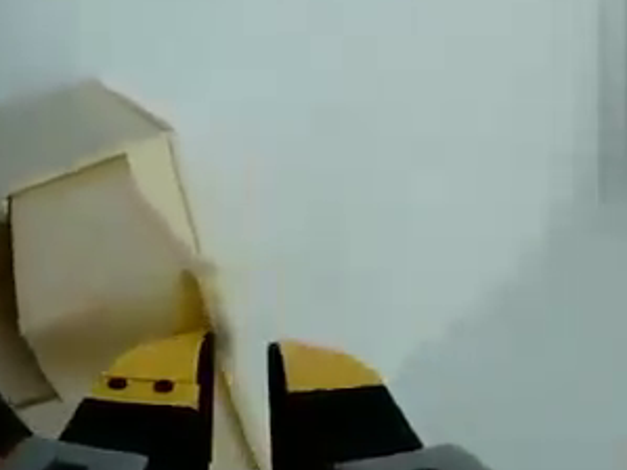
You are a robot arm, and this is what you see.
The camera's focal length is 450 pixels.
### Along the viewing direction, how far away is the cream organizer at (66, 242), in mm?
~134 mm

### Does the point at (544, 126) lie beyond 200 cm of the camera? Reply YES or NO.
NO

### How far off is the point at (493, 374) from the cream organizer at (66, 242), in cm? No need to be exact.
~89 cm

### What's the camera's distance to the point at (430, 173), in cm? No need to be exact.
~67 cm

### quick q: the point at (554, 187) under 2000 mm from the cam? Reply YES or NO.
YES

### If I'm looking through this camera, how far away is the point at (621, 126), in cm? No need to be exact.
~97 cm

